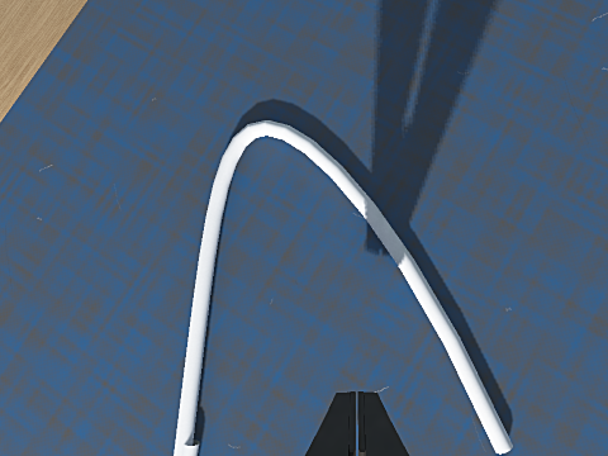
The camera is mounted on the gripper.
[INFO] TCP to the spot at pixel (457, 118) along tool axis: 2 inches
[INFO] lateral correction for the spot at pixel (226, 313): Left 2 inches
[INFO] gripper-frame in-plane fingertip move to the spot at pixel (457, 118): Right 2 inches and up 4 inches
